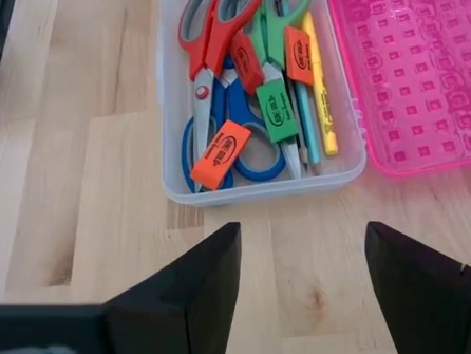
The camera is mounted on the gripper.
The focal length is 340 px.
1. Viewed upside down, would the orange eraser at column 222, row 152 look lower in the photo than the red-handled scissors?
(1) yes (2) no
(2)
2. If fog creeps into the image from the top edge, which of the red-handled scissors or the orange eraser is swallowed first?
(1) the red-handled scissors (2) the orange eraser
(1)
